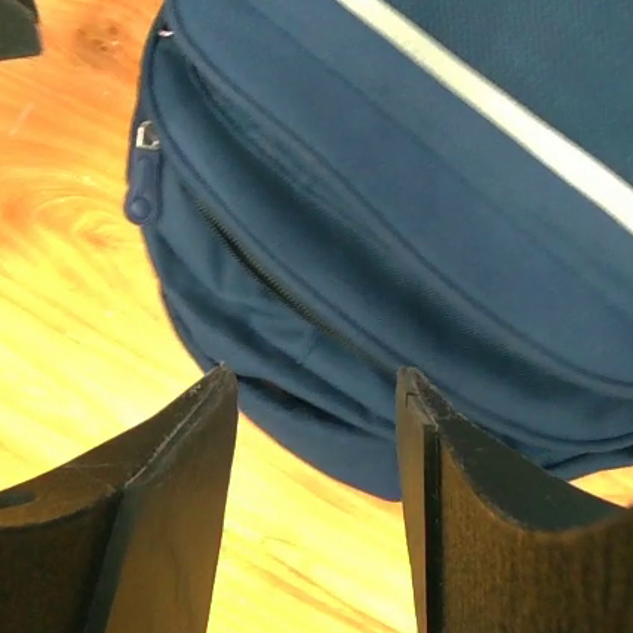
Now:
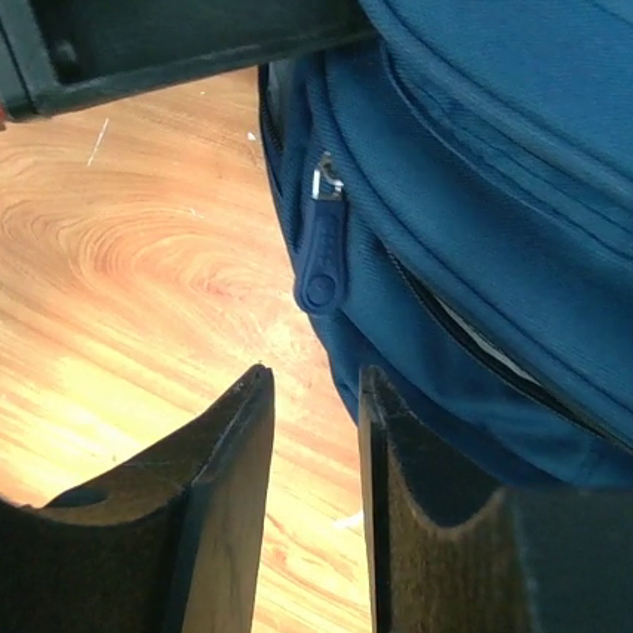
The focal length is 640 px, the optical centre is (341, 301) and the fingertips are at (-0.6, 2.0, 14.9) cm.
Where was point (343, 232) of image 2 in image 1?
[158, 173]
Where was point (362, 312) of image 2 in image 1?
[171, 231]
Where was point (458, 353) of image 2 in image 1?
[234, 266]
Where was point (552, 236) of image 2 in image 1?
[283, 187]
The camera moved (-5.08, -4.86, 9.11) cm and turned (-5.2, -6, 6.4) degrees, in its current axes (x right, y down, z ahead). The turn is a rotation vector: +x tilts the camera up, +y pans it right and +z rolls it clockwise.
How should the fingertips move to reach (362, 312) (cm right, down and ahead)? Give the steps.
Same point in image 1: (171, 231)
Lens distortion: small
Without the rotation = (171, 231) rotated by (5.2, 6, -6.4) degrees = (229, 189)
Parallax in x = 229 − 362 = -133 px
Pixels from centre = 229 − 341 = -112 px
Depth = (focal length × move right − pixels from centre × move ahead) / parallax = (640 × (-5.08) − (-112) × 9.11) / (-133) = (-3251.2 − (-1020.32)) / (-133) = -2230.88 / (-133) = 16.8 cm
Right of the camera = (x − centre x) × depth / focal length = (362 − 341) × 16.8 / 640 = 0.6 cm
Down from the camera = (y − centre y) × depth / focal length = (312 − 301) × 16.8 / 640 = 0.3 cm
Offset = (right, down, depth) − fingertips = (0.6, 0.3, 16.8) − (-0.6, 2.0, 14.9) = (1.2, -1.7, 1.9) cm
Would the fingertips close on that exact spot? no
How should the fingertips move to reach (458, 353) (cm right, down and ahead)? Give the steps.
Same point in image 1: (234, 266)
Lens distortion: small
Without the rotation = (234, 266) rotated by (5.2, 6, -6.4) degrees = (295, 217)
Parallax in x = 295 − 458 = -163 px
Pixels from centre = 295 − 341 = -46 px
Depth = (focal length × move right − pixels from centre × move ahead) / parallax = (640 × (-5.08) − (-46) × 9.11) / (-163) = (-3251.2 − (-419.06)) / (-163) = -2832.14 / (-163) = 17.4 cm
Right of the camera = (x − centre x) × depth / focal length = (458 − 341) × 17.4 / 640 = 3.2 cm
Down from the camera = (y − centre y) × depth / focal length = (353 − 301) × 17.4 / 640 = 1.4 cm
Offset = (right, down, depth) − fingertips = (3.2, 1.4, 17.4) − (-0.6, 2.0, 14.9) = (3.8, -0.6, 2.5) cm
Would the fingertips close on that exact spot? no
